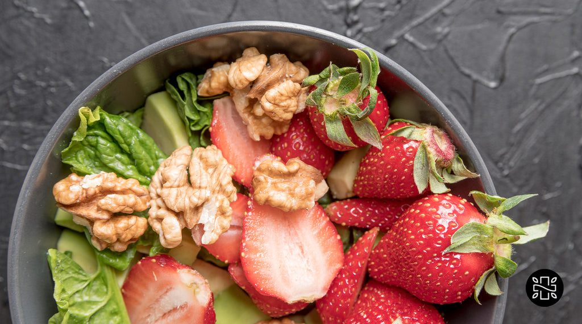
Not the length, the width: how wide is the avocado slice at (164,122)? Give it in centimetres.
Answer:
1.2 centimeters
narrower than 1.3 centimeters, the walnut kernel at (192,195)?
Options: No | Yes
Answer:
No
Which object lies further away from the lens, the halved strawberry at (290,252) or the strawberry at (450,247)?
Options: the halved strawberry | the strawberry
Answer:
the halved strawberry
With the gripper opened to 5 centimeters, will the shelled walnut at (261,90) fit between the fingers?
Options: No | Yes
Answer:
Yes
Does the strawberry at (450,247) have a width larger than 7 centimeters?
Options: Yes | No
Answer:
No
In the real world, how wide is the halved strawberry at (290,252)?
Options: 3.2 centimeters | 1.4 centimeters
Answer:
3.2 centimeters
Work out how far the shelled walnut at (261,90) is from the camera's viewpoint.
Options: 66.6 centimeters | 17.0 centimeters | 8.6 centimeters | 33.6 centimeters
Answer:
17.0 centimeters
